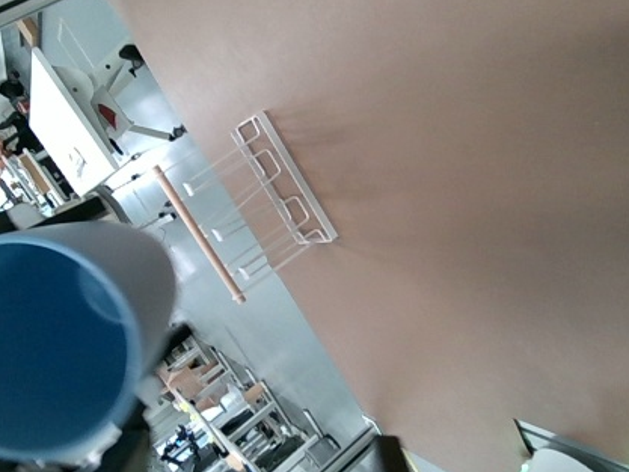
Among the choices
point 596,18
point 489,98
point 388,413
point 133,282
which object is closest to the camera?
point 133,282

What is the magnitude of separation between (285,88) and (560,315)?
459 millimetres

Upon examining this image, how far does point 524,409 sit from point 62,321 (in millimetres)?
743

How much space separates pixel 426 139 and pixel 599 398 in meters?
0.355

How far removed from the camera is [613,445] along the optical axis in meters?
0.695

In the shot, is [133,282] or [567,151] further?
[567,151]

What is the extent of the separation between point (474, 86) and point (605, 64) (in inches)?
5.11

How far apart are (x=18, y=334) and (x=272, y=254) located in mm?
1072

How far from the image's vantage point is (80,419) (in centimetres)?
18.8

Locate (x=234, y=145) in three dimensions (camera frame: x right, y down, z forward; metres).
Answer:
(-0.148, -0.167, 1.084)

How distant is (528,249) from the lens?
610mm

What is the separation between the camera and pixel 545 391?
74.6 centimetres

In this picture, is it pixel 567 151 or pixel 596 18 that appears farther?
pixel 567 151

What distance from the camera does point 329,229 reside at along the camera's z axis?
965mm

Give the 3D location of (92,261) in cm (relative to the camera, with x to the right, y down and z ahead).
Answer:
(-6.4, 0.7, 16.7)

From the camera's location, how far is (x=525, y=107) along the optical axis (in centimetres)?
50.8

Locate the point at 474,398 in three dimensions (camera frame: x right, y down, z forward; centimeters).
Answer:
(25.2, 25.7, 91.8)

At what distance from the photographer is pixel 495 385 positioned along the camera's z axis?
838mm

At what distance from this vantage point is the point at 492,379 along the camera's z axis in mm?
837

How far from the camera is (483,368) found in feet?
2.752

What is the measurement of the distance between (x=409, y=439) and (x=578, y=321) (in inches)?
30.72

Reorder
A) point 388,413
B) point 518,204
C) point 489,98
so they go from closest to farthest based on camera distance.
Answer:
point 489,98 → point 518,204 → point 388,413

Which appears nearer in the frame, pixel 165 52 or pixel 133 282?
pixel 133 282
